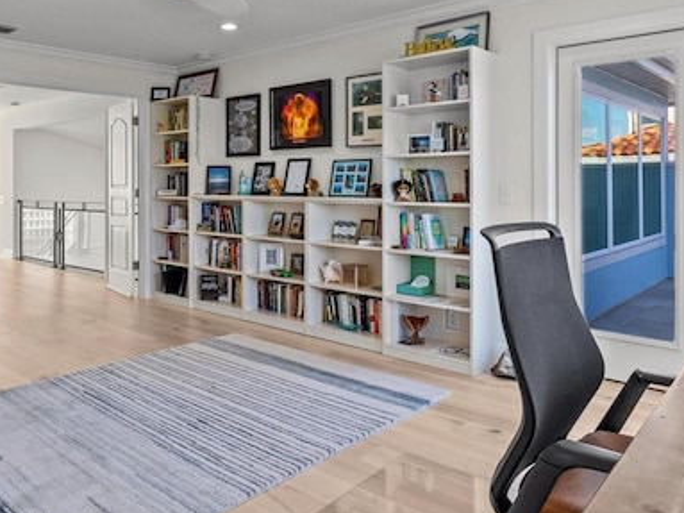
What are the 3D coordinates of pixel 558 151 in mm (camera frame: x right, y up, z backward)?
(1269, 642, -3675)

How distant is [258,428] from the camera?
9.27 ft

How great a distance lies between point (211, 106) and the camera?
207 inches

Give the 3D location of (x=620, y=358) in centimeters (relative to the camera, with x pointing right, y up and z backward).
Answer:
(155, -55, -367)

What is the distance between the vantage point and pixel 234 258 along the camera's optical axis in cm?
514

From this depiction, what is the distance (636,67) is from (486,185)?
102 cm

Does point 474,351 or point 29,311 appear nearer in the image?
point 474,351

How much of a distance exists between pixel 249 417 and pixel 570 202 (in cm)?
223

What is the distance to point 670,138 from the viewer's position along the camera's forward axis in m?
3.39

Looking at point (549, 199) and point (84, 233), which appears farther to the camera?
point (84, 233)

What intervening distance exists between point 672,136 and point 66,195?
26.6ft

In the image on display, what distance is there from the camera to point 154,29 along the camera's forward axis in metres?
4.15

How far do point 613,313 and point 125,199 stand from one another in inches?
173

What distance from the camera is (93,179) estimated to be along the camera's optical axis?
27.9 feet

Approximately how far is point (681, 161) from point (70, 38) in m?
4.21

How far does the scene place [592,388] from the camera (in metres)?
1.69

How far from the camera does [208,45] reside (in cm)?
474

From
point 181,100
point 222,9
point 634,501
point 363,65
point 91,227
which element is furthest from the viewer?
point 91,227

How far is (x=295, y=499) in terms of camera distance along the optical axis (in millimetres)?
2252

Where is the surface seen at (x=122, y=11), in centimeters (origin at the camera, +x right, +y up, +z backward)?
(-147, 164, -368)

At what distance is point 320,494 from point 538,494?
1.17 m

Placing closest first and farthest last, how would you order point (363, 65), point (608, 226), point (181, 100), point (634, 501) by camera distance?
1. point (634, 501)
2. point (608, 226)
3. point (363, 65)
4. point (181, 100)

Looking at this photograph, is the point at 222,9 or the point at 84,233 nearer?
the point at 222,9
